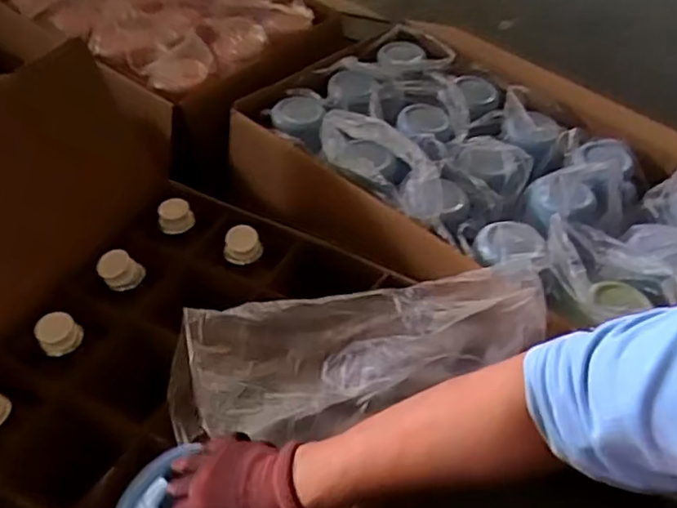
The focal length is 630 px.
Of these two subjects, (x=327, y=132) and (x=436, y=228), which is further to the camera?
(x=327, y=132)

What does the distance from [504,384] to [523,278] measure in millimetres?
349

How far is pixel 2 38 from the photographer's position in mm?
1247

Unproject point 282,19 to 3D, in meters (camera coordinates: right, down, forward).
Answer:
(-0.104, -0.440, 1.186)

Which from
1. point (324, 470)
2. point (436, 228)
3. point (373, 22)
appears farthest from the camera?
point (373, 22)

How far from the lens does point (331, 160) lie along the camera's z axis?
920mm

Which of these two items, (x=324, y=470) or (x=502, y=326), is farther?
(x=502, y=326)

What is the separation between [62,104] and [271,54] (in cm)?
46.2

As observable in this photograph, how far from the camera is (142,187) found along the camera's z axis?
0.912 metres

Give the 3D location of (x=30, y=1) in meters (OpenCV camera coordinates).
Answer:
(-0.559, -0.459, 1.148)

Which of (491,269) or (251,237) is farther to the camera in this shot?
(251,237)

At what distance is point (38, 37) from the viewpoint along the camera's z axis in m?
1.157

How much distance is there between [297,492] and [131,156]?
60.7 centimetres

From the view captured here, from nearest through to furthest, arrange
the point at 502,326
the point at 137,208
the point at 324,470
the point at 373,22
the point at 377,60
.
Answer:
the point at 324,470 < the point at 502,326 < the point at 137,208 < the point at 377,60 < the point at 373,22

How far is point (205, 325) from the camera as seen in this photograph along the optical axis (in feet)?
2.247

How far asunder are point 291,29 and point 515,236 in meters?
0.638

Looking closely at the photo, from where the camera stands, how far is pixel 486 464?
420 millimetres

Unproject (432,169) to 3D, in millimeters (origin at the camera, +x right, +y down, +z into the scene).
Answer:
(130, -117, 878)

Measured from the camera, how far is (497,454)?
41.7cm

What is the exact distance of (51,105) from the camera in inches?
32.81

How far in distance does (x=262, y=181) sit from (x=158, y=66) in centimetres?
25.1

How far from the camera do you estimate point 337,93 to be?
1020 millimetres

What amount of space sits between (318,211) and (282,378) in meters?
0.366
